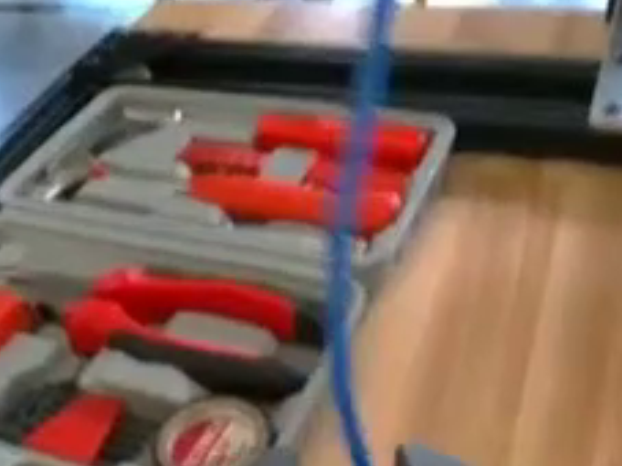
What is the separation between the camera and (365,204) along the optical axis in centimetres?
39.5

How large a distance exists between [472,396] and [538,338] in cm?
4.1

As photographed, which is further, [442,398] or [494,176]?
[494,176]

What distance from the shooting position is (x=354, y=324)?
0.34 meters

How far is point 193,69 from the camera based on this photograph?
1.783ft

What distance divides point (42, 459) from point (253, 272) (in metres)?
0.12

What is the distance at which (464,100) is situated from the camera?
1.602 feet

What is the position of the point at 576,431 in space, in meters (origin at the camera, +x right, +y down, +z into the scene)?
(0.093, 0.070, 0.311)

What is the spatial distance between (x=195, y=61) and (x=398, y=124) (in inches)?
6.02

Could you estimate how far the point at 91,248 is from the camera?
39.1 cm

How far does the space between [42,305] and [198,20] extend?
0.31m

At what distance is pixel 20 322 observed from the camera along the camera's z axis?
1.157ft

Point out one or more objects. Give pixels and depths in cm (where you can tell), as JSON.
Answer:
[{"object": "cord", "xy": [343, 280]}, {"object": "open grey tool case", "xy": [160, 291], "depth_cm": 35.5}]

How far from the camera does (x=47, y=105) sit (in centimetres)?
50.9

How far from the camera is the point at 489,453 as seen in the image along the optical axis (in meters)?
0.31

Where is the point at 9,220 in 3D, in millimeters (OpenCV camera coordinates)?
(-140, -6, 406)

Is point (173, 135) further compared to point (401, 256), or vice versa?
point (173, 135)

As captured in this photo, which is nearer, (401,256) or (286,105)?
(401,256)
